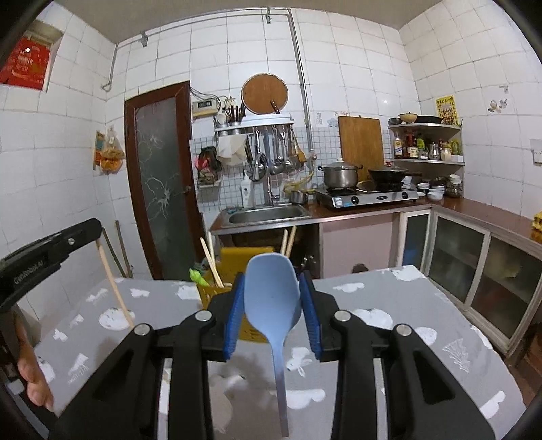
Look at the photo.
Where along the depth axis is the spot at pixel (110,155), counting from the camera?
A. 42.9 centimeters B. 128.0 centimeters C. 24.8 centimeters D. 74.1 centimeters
B
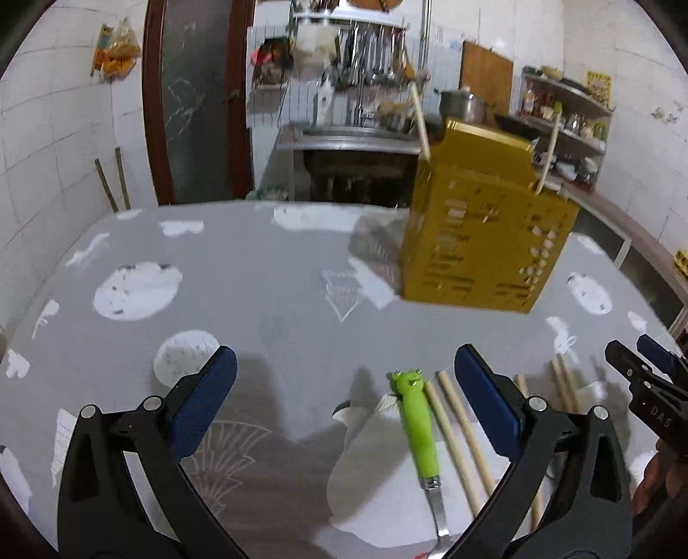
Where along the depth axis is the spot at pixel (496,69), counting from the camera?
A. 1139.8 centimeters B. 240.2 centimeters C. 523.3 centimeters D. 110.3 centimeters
D
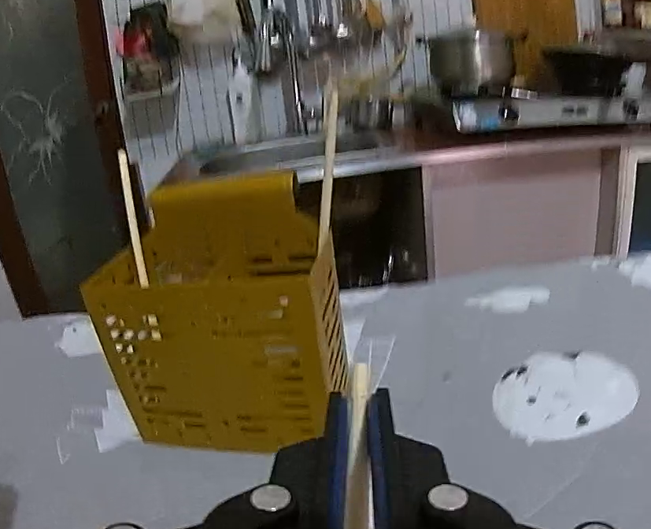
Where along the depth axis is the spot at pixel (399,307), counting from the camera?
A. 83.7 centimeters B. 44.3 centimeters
B
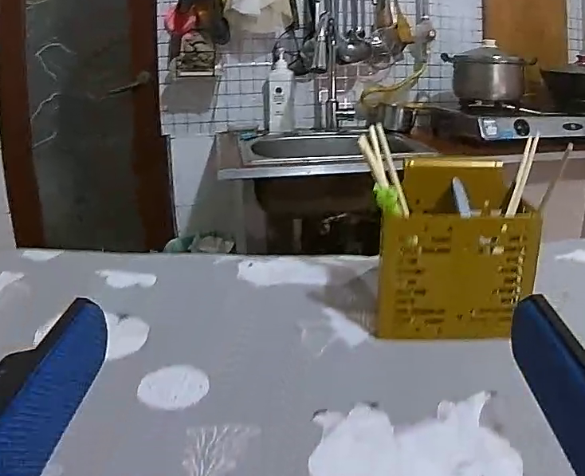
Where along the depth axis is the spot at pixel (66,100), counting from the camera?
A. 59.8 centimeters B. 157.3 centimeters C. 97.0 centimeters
B
